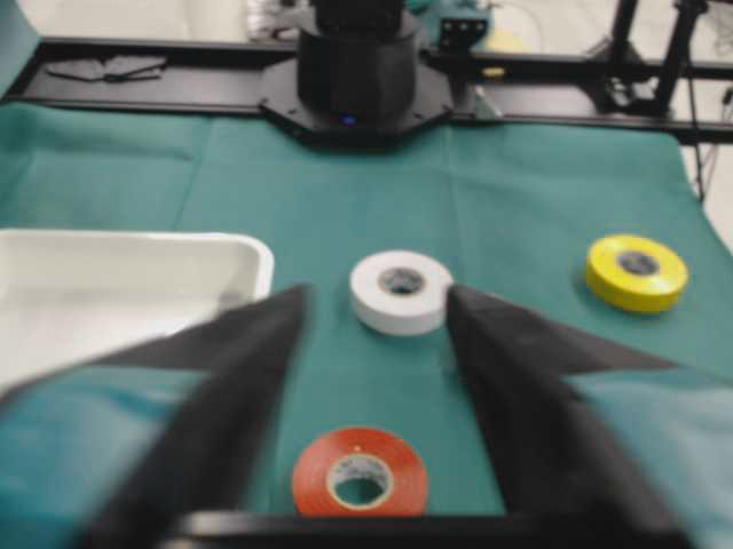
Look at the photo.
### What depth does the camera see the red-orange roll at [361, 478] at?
approx. 0.426 m

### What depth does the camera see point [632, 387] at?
approx. 0.094 m

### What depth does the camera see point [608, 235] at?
approx. 0.637 m

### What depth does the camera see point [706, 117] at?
approx. 0.828 m

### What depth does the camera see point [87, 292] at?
approx. 0.545 m

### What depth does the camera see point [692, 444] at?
approx. 0.087 m

